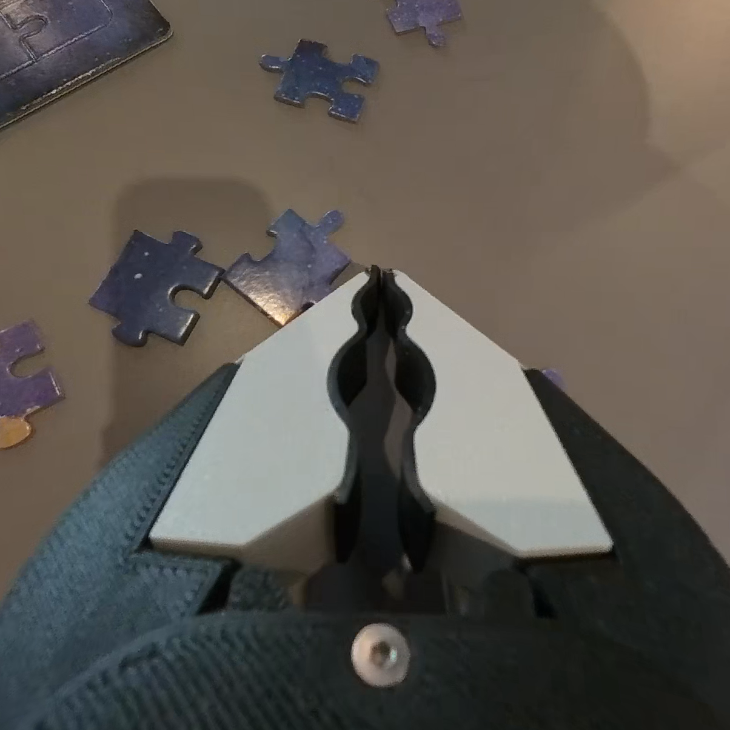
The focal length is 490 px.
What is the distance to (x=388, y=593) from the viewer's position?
13.9cm

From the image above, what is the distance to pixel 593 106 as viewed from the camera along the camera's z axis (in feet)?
0.541

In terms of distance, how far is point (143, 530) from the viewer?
0.070 meters

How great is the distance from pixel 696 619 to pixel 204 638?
55 millimetres

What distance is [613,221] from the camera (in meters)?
0.158

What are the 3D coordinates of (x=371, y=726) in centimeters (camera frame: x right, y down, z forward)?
(0.1, 3.3, 4.9)

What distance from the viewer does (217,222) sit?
15.5 cm

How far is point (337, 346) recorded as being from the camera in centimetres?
10.1

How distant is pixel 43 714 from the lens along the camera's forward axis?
0.051 meters

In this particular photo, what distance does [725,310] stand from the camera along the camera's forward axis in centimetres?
15.3

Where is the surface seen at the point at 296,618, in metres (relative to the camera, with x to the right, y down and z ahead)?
(-0.007, 0.027, 0.057)

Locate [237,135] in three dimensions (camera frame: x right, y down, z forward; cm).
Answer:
(-4.3, -7.9, 16.1)

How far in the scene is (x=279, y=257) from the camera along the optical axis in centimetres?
15.4
